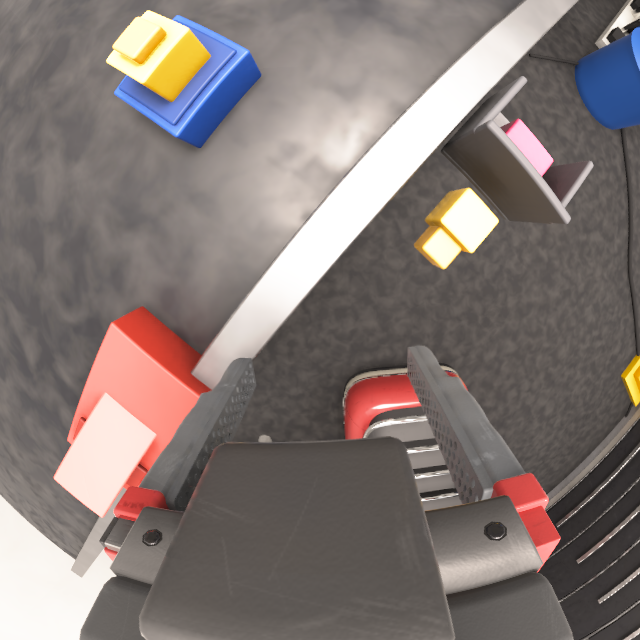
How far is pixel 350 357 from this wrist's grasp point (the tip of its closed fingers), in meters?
1.03

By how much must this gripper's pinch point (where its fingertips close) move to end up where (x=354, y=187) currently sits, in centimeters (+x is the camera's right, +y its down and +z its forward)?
(1.5, -10.1, 0.9)

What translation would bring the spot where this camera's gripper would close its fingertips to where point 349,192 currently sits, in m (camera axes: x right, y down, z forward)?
(0.012, -0.098, 0.010)

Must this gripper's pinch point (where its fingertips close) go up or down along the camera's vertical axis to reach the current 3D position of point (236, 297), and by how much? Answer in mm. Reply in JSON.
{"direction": "up", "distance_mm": 41}

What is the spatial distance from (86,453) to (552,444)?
1.88 meters

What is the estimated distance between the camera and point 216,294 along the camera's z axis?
9.02 inches

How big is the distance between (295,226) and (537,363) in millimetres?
1378

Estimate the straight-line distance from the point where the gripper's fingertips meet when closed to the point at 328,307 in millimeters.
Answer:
966

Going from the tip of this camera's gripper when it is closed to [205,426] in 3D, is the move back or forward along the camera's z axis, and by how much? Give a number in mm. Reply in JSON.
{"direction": "back", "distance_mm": 60}

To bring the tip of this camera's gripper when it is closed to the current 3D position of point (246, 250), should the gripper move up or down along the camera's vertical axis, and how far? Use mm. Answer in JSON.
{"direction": "up", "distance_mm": 73}

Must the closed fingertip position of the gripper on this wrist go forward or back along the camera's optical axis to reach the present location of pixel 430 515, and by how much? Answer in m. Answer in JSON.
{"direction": "back", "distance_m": 0.114}

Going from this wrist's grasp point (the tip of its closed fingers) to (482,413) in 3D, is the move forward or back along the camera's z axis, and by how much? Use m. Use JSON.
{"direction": "back", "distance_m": 0.069}

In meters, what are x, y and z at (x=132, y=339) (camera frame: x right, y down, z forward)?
(-0.128, 0.013, 0.196)

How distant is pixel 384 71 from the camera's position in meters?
0.18

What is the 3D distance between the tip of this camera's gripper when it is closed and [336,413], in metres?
1.15

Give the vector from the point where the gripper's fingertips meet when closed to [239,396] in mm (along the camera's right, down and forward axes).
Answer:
(-41, 10, -28)

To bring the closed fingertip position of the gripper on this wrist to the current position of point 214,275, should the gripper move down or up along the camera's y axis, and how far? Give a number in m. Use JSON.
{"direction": "up", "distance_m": 0.057}

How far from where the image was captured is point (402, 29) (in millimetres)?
163

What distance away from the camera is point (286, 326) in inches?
45.55

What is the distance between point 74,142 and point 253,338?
236 mm
